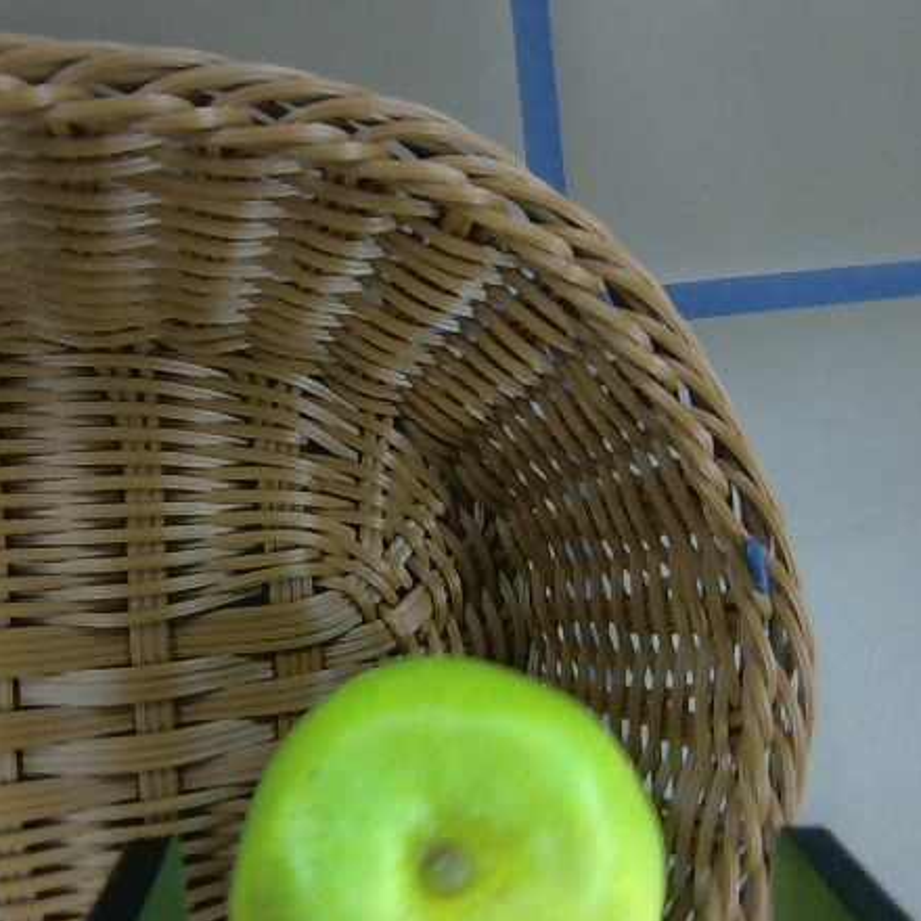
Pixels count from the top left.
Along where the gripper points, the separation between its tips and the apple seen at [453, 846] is 0.6 in.
